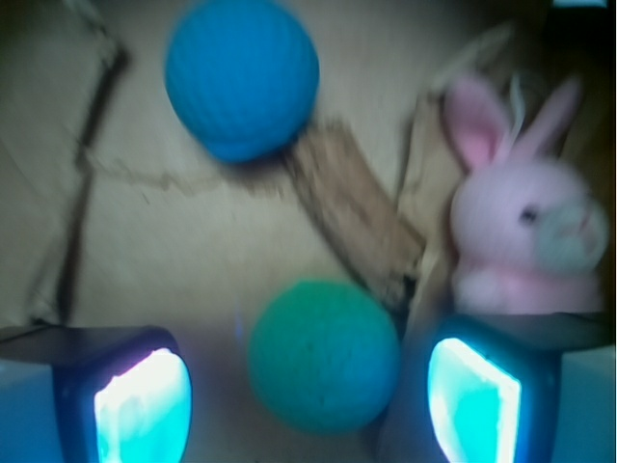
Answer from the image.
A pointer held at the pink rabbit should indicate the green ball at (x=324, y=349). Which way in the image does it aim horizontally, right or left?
Left
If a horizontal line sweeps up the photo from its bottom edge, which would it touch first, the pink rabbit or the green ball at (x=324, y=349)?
The green ball
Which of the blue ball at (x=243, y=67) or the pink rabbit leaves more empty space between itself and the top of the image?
The pink rabbit
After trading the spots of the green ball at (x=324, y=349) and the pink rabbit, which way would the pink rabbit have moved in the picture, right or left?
Left
